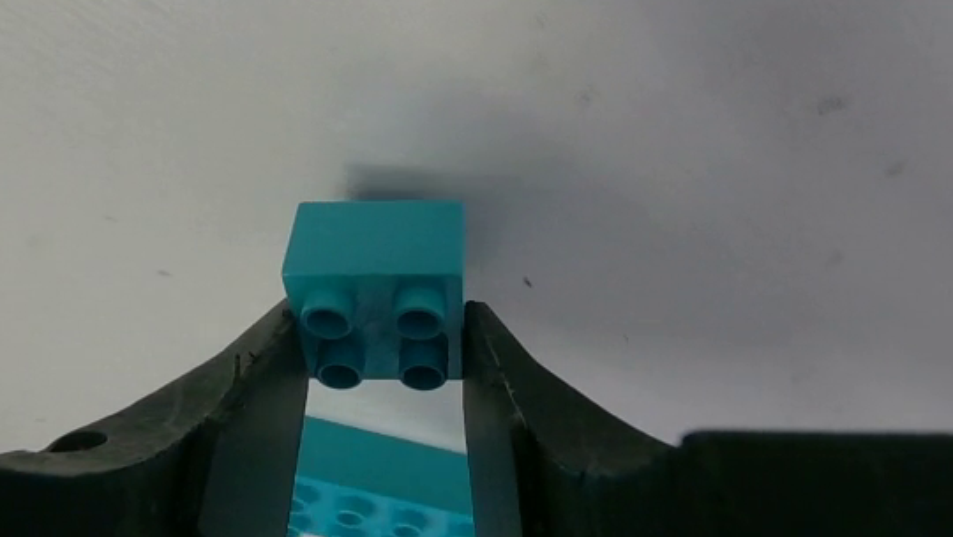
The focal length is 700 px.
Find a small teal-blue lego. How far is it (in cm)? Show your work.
Pixel: (373, 267)
Endpoints: (288, 295), (461, 295)
Size in pixels = 461 - 288 = 173 px
Actual size ≈ 3.1 cm
Depth = focal length · actual size / size in pixels = 700 · 3.1 / 173 = 12.5 cm
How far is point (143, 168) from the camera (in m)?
0.148
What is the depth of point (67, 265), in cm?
17.1
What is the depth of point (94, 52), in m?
0.131
